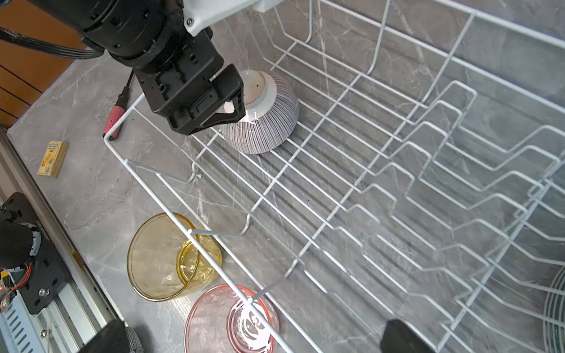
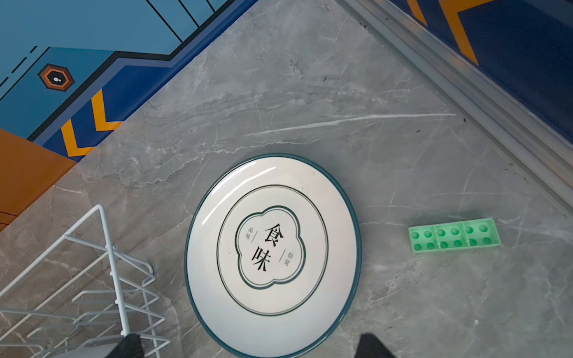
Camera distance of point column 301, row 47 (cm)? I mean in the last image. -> Approx. 39.0 cm
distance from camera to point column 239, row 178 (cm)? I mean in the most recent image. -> Approx. 32.3 cm
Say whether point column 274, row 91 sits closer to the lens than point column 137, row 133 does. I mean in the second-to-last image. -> Yes
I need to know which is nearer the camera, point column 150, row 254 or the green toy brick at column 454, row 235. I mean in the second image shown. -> The green toy brick at column 454, row 235
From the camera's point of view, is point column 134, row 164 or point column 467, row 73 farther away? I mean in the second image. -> Point column 134, row 164
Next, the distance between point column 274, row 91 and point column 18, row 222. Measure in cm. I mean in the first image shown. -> Approx. 46.0 cm
